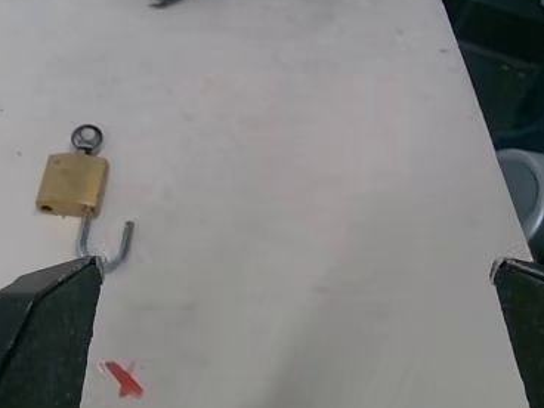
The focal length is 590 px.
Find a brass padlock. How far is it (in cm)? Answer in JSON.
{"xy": [74, 176], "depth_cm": 21.9}
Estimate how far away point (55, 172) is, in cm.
21.9
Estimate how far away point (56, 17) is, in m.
0.267
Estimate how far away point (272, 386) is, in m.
0.194
